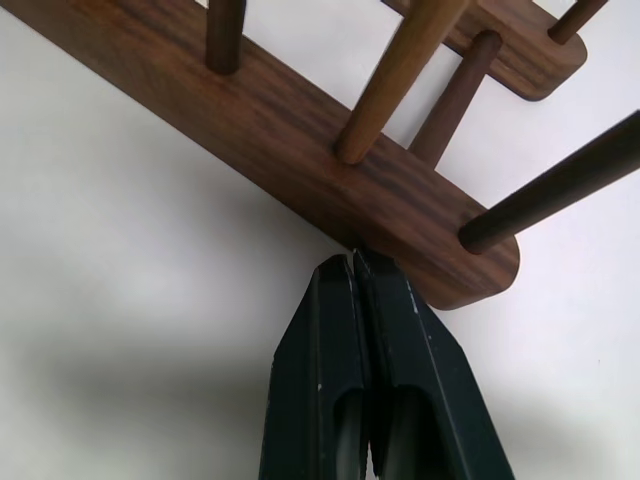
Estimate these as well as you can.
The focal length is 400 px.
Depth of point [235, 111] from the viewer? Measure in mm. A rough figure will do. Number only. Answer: 94
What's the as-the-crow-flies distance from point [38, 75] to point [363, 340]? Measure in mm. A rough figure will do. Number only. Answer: 112
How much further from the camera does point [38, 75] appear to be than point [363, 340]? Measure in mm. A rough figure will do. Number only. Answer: 41
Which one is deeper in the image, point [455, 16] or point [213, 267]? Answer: point [213, 267]
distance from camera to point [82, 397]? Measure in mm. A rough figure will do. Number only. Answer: 82
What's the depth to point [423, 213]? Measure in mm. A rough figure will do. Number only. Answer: 96
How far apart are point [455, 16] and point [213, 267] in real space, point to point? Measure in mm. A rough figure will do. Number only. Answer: 75
